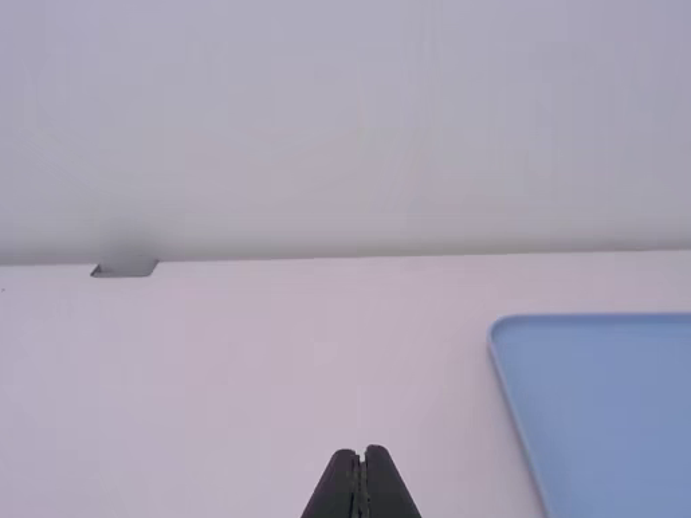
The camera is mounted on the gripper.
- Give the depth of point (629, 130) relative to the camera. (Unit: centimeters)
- about 54.1 centimetres
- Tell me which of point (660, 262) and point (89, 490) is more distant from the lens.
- point (660, 262)
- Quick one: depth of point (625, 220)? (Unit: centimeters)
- about 58.9 centimetres
